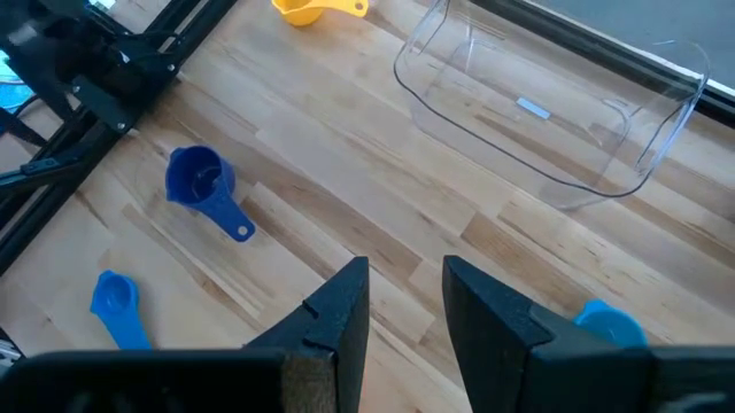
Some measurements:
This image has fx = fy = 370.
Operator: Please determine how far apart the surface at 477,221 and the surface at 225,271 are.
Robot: 12.3 inches
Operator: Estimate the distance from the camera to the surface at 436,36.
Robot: 19.4 inches
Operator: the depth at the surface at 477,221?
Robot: 16.9 inches
